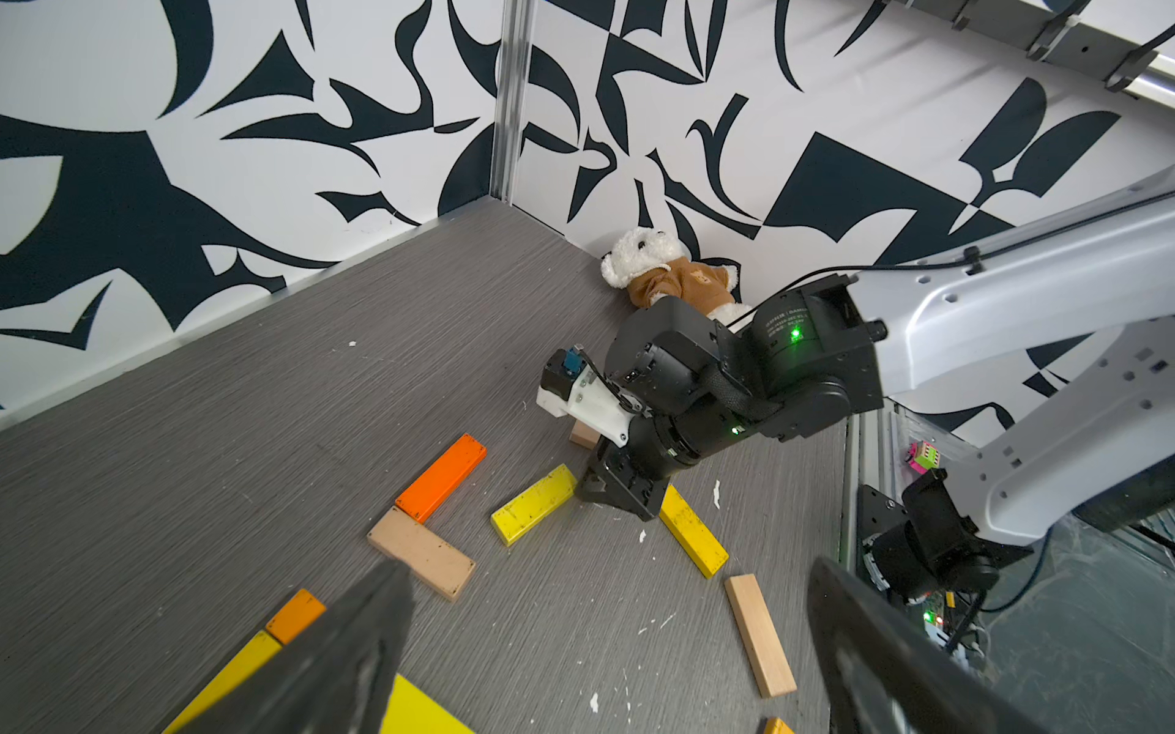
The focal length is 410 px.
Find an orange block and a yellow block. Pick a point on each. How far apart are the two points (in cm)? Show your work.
Orange block: pixel (434, 485), depth ≈ 38.9 cm
Yellow block: pixel (552, 490), depth ≈ 42.2 cm
Gap in the image plane ≈ 11.0 cm
Depth gap = 42.2 − 38.9 = 3.3 cm
Distance = √(gap in the image plane² + depth gap²) = √(11.0² + 3.3²) = 11.5 cm
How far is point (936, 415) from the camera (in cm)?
68.5
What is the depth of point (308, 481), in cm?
37.5
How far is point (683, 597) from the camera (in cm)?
39.7
